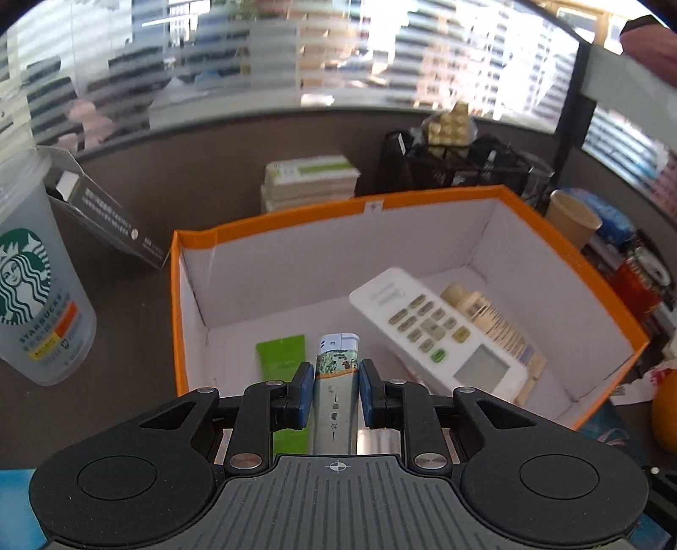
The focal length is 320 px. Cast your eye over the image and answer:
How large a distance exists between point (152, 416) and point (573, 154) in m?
0.70

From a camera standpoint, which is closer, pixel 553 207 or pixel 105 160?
pixel 105 160

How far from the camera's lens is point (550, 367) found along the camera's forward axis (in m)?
0.25

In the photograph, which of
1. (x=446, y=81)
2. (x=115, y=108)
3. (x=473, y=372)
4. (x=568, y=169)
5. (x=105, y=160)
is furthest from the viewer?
(x=568, y=169)

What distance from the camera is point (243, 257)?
21.5cm

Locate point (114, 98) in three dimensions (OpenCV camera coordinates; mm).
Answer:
(-228, -196, 213)

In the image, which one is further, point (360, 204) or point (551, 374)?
point (551, 374)

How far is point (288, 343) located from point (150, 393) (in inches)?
4.91

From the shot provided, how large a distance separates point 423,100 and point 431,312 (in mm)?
295

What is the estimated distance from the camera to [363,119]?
1.095 feet

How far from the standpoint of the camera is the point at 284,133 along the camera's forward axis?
1.027ft

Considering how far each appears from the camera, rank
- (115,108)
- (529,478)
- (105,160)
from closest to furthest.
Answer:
(529,478), (115,108), (105,160)

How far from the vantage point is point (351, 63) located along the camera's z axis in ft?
0.93

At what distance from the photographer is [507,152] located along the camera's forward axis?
1.206 feet

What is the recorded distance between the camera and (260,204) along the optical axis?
1.170 ft

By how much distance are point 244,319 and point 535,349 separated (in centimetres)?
27.7

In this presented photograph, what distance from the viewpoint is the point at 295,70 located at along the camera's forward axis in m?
0.27

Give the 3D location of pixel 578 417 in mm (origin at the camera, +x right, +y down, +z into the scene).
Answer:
(126, 66, 122)

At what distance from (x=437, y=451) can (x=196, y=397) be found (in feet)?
0.23

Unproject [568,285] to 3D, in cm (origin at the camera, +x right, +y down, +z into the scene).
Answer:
(19.7, -0.6, 22.1)

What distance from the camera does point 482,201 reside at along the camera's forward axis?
0.27 meters

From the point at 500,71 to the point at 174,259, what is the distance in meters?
0.48

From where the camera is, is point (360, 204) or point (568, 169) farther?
point (568, 169)
